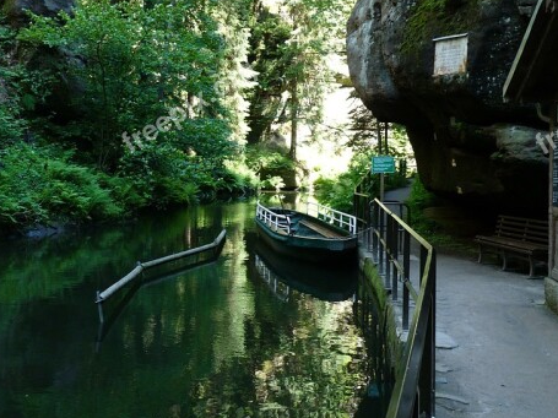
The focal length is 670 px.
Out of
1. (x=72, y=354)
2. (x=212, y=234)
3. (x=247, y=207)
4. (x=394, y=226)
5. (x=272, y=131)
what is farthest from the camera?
(x=272, y=131)

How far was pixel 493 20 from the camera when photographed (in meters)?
12.5

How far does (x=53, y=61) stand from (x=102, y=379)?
1986cm

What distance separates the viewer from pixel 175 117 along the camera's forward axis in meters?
27.0

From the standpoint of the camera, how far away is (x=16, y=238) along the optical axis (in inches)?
741

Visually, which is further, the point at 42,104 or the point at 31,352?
the point at 42,104

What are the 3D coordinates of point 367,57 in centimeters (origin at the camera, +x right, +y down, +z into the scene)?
(220, -381, 1669)

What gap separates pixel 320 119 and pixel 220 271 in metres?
27.9

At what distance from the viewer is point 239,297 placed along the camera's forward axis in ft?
43.9

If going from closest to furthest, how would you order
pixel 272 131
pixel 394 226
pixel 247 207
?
1. pixel 394 226
2. pixel 247 207
3. pixel 272 131

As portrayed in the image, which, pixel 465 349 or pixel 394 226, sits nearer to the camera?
pixel 465 349

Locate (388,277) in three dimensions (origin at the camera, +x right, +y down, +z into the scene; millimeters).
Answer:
(1838, 1151, 11731)

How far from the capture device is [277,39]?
4363 centimetres

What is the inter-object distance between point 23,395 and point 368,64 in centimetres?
1184

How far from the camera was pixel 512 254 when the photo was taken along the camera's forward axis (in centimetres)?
1335

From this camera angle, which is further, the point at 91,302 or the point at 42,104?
the point at 42,104

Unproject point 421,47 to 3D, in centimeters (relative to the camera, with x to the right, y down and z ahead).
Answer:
(292, -334, 1384)

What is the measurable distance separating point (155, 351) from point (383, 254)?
5.42 m

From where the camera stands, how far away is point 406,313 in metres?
8.45

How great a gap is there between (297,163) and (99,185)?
2136cm

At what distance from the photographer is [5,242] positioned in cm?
1828

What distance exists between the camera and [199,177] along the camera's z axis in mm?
27270

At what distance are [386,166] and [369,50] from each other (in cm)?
301
